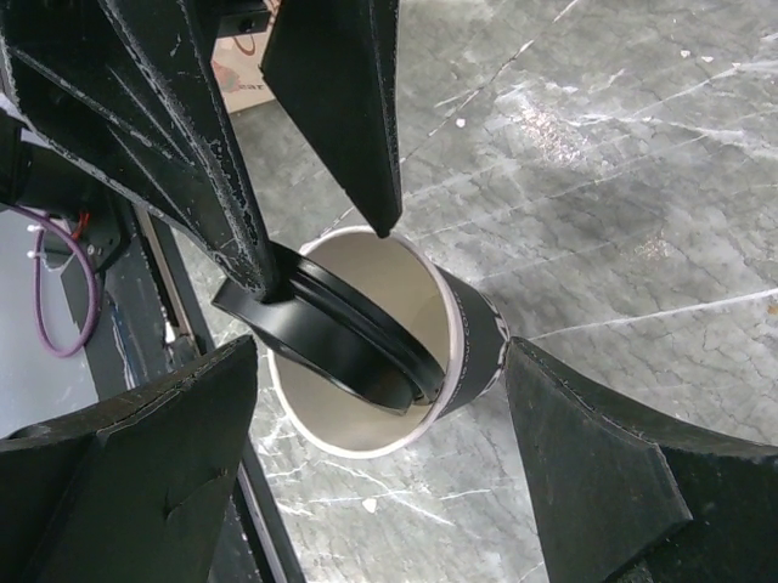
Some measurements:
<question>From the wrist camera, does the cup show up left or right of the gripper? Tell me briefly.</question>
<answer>To line up with the cup, the gripper must shift right.</answer>
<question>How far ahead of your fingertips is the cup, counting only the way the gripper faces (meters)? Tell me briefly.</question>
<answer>The approach depth from the fingertips to the cup is about 0.018 m.</answer>
